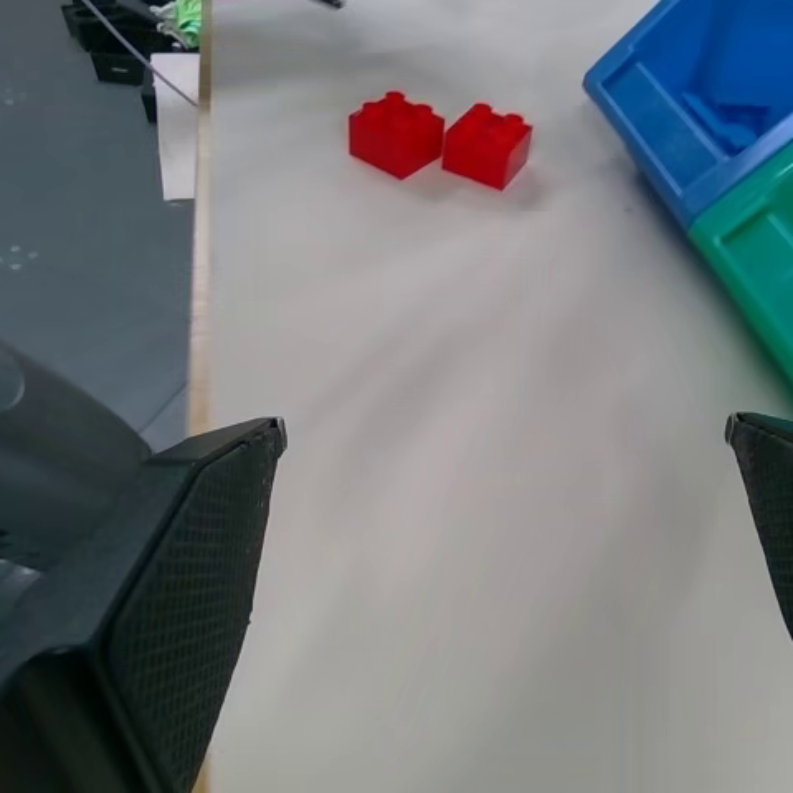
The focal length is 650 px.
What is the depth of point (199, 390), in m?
0.209
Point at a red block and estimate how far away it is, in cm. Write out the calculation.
Position in the image: (395, 132)
Edge pixels: (354, 112), (438, 154)
Size in the image = √((438 - 354)² + (154 - 112)²) = 94 px
Physical size ≈ 4.1 cm
Distance from the camera = focal length · physical size / size in the image = 650 · 4.1 / 94 = 28.4 cm
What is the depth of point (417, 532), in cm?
19.2
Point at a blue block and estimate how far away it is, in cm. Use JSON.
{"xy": [711, 83], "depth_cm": 32.7}
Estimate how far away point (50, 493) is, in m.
0.368
